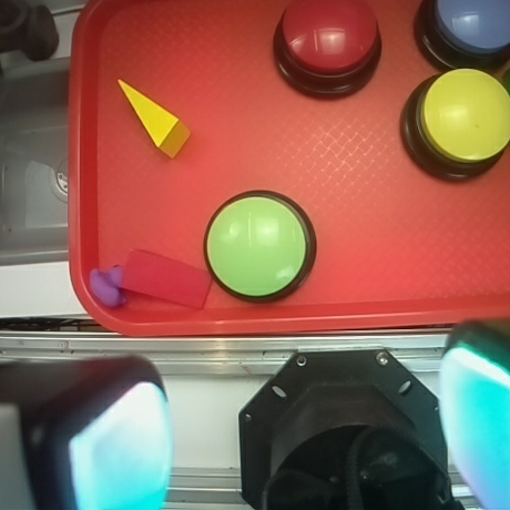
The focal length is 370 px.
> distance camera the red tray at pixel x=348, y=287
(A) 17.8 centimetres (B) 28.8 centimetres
(B)
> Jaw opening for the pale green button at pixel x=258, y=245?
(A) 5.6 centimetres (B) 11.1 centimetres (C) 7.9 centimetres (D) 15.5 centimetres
(C)
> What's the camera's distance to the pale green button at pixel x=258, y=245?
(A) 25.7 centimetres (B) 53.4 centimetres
(A)
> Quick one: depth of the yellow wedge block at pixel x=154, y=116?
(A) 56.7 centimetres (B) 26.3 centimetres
(B)
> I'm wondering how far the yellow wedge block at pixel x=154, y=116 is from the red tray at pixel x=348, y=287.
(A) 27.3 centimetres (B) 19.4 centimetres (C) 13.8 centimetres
(B)
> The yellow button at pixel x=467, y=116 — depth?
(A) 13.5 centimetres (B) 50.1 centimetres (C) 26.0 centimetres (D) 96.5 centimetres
(C)
